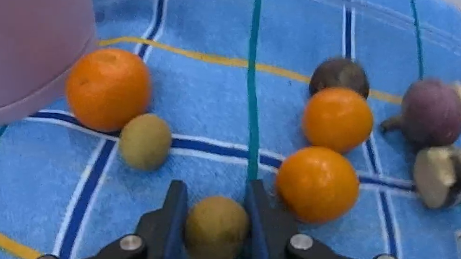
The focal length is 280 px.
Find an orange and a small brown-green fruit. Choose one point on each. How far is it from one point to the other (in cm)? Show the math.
Orange: pixel (317, 184), depth: about 11.4 cm
Small brown-green fruit: pixel (217, 232), depth: about 9.7 cm
Difference in the image plane: about 4.5 cm
Depth difference = 11.4 - 9.7 = 1.7 cm
Total distance = sqrt(difference in the image plane^2 + depth difference^2) = sqrt(4.5^2 + 1.7^2) = 4.8 cm
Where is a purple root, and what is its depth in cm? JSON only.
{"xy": [435, 112], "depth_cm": 13.7}
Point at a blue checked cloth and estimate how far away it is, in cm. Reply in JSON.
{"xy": [270, 9], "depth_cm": 21.2}
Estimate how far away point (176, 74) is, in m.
0.184
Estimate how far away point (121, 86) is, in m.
0.140
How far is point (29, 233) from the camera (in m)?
0.105
